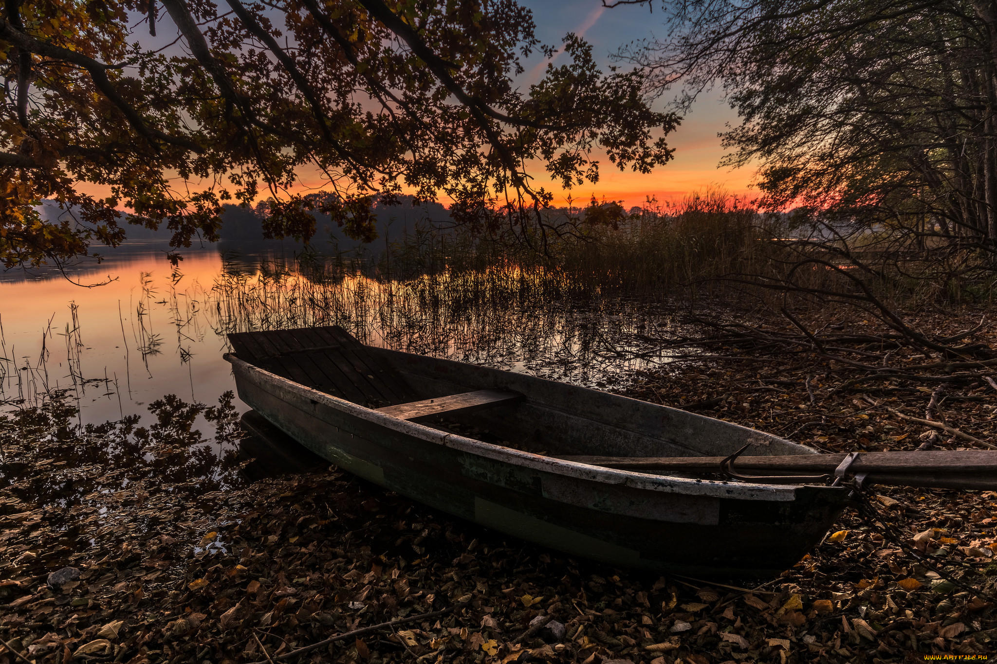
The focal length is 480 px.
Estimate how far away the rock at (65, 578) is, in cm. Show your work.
Edges: (47, 583), (79, 569)
True span ~ 21.8 cm
Span in pixels = sqrt((79 - 47)**2 + (583 - 569)**2) = 35 px
Distance = focal length * true span / span in pixels = 480 * 21.8 / 35 = 299.0 cm
